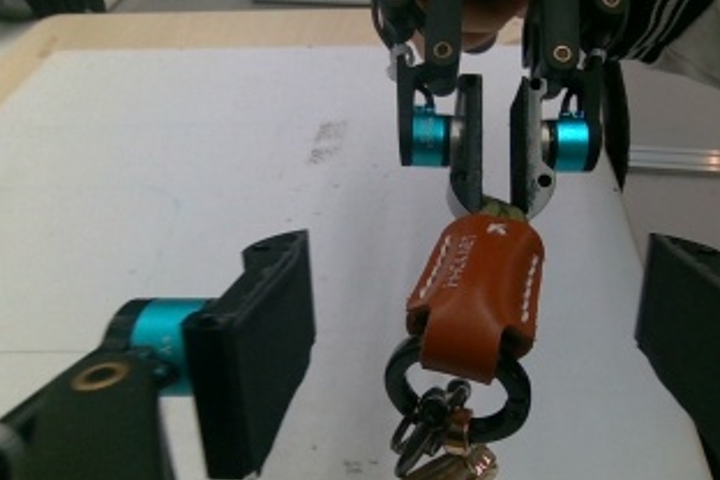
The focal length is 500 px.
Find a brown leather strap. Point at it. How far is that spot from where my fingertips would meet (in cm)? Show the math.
Where the fingertips would meet: pixel (470, 273), depth ~ 11.4 cm
Brown leather strap: pixel (471, 303), depth ~ 9.1 cm
Forward = object depth - fingertip depth = 9.1 - 11.4 = -2.3 cm
Right of the fingertips ~ -0.1 cm
Down from the fingertips ~ 0.4 cm
Distance = sqrt(forward**2 + right**2 + down**2) = sqrt((-2.3)**2 + (-0.1)**2 + 0.4**2) = 2.3 cm
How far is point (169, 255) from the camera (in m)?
0.318
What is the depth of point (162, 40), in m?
0.512
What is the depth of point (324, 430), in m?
0.245
